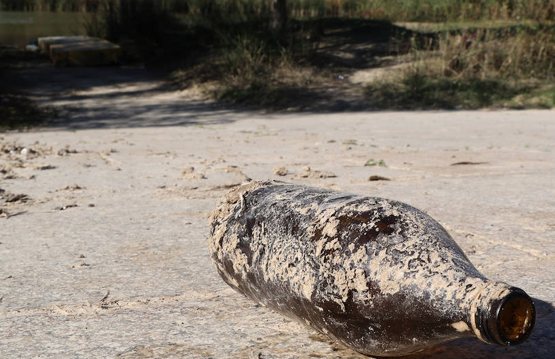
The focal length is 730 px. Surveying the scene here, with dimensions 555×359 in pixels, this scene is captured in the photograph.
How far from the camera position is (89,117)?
30.5ft

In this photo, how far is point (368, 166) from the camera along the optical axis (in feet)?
16.4

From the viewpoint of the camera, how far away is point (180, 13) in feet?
66.5

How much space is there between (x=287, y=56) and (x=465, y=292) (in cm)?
1059

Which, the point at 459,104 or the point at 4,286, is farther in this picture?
the point at 459,104

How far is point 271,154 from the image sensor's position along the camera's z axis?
227 inches

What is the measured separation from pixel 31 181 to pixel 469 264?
11.8 ft

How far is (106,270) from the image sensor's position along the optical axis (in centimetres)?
279

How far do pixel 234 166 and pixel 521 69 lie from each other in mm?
7228

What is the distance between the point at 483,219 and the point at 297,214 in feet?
5.62

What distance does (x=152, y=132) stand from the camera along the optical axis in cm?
766

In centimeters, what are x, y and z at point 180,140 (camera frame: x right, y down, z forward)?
(-91, -37, 688)

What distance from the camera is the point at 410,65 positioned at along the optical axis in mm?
11202

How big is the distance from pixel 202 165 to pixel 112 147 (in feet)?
4.99

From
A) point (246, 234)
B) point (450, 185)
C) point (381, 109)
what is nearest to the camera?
point (246, 234)

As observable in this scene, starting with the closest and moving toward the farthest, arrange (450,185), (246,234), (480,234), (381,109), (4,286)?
1. (246,234)
2. (4,286)
3. (480,234)
4. (450,185)
5. (381,109)

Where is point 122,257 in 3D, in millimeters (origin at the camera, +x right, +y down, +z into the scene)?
(-623, 311, 2966)

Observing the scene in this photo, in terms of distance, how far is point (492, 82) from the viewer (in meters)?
10.6

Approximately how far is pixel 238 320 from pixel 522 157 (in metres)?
3.65

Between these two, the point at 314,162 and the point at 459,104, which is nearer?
the point at 314,162

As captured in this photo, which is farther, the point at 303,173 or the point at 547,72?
the point at 547,72

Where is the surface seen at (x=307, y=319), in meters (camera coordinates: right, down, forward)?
(0.08, 0.36, 1.90)

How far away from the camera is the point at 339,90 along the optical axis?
10.9 metres
